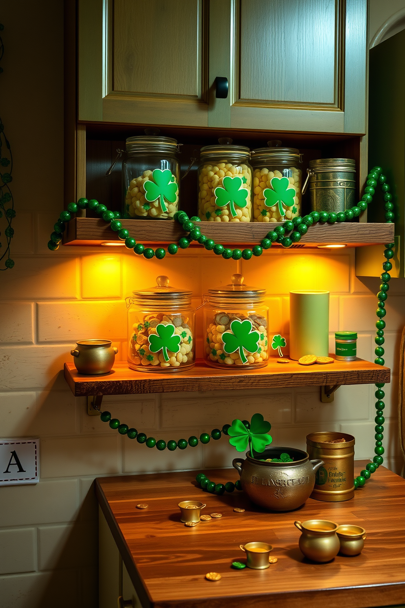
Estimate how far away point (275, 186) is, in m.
1.492
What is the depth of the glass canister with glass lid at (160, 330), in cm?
150.6
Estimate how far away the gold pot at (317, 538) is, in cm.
118.8
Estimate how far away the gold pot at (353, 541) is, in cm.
122.7
